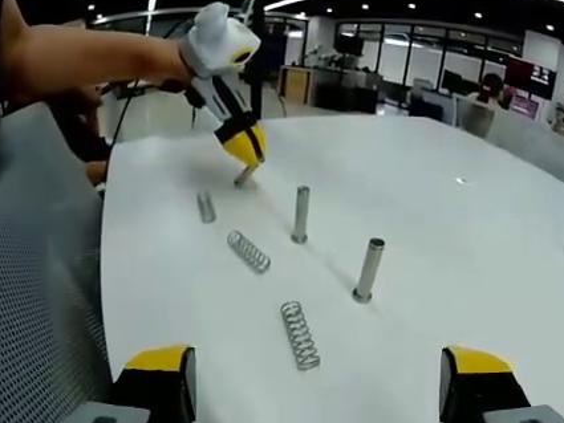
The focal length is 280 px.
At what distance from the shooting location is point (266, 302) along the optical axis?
0.702ft

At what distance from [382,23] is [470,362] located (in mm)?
6194

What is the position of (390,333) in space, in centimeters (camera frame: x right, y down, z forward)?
(8.1, 9.1, 18.5)

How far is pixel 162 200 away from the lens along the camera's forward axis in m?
0.354

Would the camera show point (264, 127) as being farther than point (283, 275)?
Yes

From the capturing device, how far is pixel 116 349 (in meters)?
0.163

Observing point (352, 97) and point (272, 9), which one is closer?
point (352, 97)

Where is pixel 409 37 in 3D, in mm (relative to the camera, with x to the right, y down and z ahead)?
(2358, -3452, 4313)

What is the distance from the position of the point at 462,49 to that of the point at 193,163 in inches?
215.34

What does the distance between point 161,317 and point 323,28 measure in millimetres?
6352

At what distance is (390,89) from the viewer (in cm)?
449.4

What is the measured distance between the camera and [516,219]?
1.145ft

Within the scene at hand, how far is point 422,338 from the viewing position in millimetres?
178

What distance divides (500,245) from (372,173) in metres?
0.243

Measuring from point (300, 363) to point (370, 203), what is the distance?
251mm

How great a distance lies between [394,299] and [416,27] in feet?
19.331

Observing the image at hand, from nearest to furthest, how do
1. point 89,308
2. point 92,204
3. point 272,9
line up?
point 89,308 < point 92,204 < point 272,9

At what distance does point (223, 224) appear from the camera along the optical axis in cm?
31.0

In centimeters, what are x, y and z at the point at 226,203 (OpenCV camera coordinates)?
(-7.0, -1.1, 35.0)

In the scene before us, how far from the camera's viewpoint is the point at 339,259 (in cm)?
26.2

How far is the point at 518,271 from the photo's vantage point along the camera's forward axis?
24.0 cm

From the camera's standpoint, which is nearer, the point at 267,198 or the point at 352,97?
the point at 267,198

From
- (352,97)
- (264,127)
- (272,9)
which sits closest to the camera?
(264,127)
